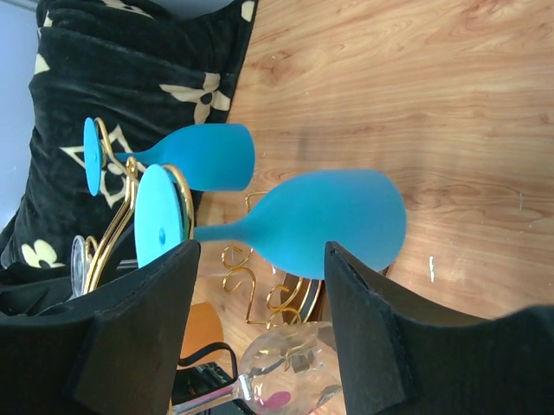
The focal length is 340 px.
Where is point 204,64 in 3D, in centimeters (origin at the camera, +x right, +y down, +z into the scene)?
(-12.5, -25.3, 60.1)

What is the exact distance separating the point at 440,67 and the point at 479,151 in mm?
101

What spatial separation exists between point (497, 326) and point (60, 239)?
707mm

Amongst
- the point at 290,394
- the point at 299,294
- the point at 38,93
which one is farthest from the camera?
the point at 38,93

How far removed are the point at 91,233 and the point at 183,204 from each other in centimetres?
54.5

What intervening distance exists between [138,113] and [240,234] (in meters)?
0.454

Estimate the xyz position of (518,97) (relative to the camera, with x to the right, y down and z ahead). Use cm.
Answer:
(21.5, -9.5, 29.3)

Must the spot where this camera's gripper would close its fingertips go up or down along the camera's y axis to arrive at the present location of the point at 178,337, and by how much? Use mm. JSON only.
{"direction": "down", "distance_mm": 28}

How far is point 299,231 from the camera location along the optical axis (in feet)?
0.676

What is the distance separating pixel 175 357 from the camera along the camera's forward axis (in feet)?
0.383

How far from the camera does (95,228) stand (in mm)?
609

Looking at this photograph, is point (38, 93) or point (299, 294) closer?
point (299, 294)

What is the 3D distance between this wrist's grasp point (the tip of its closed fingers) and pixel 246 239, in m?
0.058

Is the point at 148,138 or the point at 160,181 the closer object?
the point at 160,181

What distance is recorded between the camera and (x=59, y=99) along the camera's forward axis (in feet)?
1.817

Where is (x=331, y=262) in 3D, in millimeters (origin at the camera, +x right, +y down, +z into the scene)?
(23, 22, 132)

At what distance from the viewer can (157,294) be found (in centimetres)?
9.9

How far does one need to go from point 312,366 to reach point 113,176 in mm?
480

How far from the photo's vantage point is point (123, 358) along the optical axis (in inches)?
3.03

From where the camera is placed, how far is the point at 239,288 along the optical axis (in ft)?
1.988

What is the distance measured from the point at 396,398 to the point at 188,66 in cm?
61.5

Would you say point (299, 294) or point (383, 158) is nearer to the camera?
point (383, 158)

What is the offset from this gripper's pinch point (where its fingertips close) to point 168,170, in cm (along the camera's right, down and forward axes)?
(-4.4, -3.6, 1.0)

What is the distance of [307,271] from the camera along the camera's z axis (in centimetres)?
21.8

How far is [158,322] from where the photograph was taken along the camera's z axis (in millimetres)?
100

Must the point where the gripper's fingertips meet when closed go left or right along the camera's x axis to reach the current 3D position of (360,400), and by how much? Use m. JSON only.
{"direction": "right", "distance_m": 0.030}

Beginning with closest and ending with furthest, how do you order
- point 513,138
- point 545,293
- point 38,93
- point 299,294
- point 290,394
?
point 290,394
point 545,293
point 513,138
point 299,294
point 38,93
